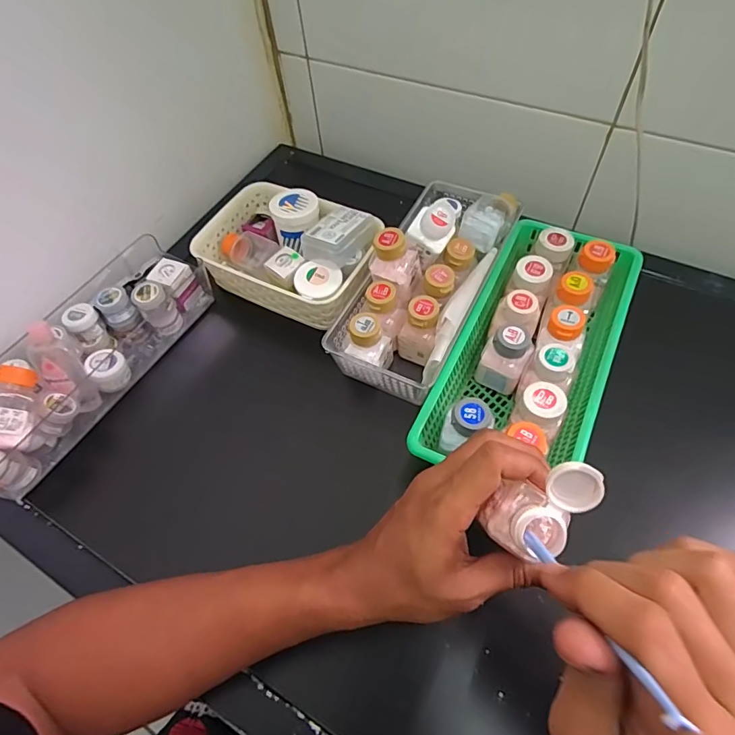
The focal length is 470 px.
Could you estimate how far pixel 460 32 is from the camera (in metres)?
0.732

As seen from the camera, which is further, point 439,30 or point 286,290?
point 439,30

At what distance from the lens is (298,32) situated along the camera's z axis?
2.007 ft

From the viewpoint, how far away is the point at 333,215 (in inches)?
20.21

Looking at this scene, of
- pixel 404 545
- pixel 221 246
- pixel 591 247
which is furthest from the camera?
pixel 221 246

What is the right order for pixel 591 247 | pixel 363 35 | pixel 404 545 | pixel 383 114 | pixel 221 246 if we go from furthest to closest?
pixel 383 114 > pixel 363 35 > pixel 221 246 > pixel 591 247 > pixel 404 545

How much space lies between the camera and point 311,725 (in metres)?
0.330

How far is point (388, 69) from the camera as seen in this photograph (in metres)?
0.711

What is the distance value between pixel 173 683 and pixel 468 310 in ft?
1.218

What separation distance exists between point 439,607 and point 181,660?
6.79 inches

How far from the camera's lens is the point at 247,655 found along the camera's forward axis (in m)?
0.315

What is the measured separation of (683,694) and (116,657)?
1.029ft

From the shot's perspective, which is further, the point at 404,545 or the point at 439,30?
the point at 439,30

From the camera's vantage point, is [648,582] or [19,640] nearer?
[648,582]

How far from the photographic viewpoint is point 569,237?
0.468 m

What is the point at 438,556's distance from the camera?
0.917 ft

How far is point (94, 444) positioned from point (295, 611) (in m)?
0.304

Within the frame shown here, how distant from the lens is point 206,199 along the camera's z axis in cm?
65.6

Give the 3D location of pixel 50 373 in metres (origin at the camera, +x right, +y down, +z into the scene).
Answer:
(-0.300, 0.005, 0.440)

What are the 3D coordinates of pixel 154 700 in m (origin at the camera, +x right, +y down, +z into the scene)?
(-0.141, 0.220, 0.307)

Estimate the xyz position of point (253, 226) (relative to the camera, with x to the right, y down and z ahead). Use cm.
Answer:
(-13.8, -17.1, 56.5)

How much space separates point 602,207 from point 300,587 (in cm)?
82.3

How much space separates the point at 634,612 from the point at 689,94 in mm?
1548
